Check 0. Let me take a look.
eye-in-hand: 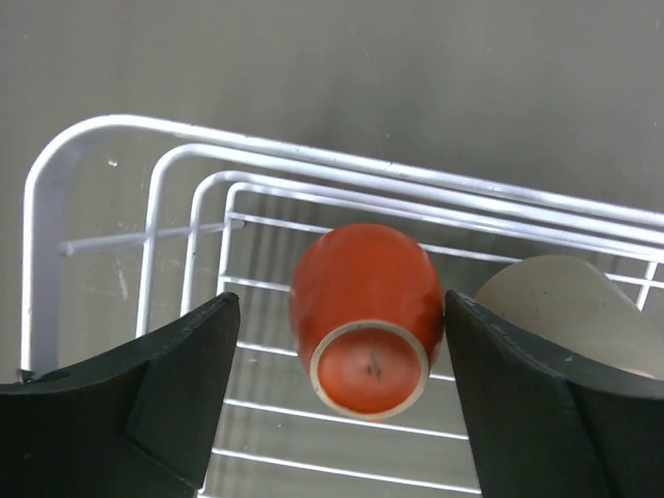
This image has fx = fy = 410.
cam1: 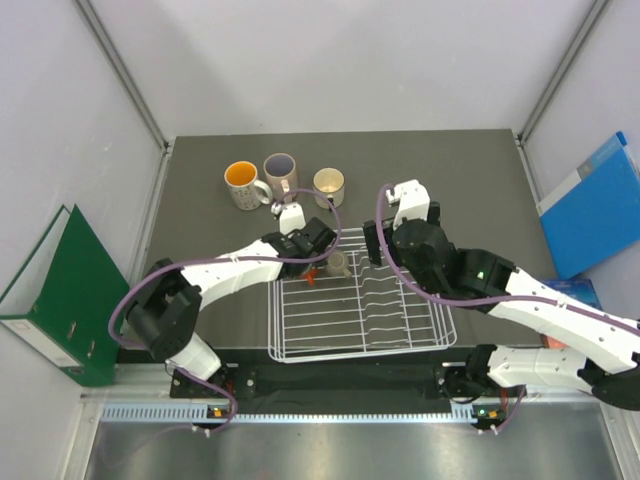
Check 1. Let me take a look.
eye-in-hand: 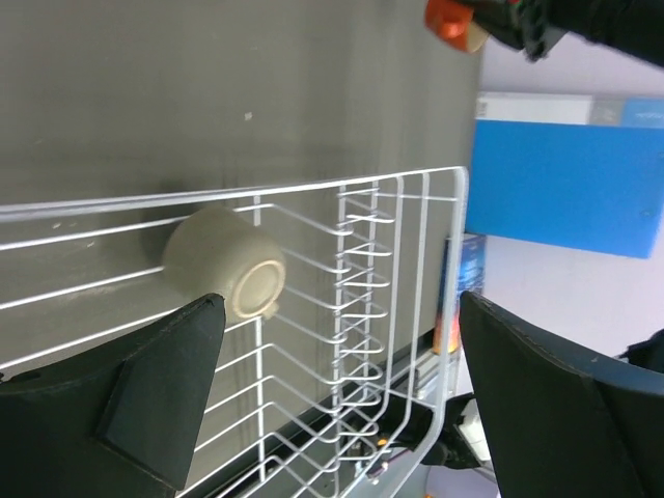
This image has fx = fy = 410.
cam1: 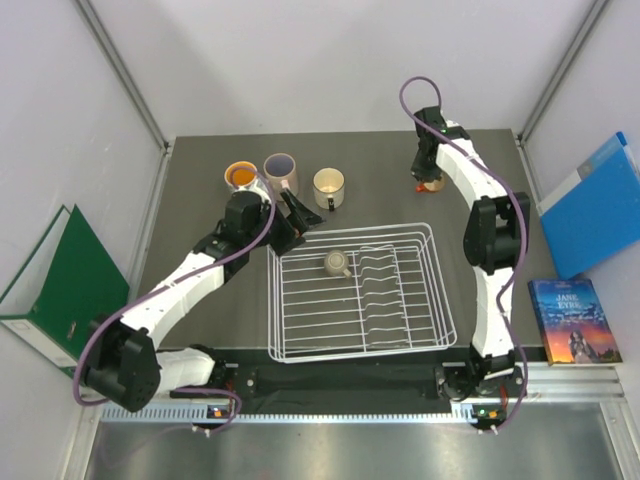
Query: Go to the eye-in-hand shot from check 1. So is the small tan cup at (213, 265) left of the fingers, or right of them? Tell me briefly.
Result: Left, that's it.
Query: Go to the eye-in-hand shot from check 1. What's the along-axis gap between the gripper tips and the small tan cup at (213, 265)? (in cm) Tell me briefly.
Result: Roughly 5.8 cm.
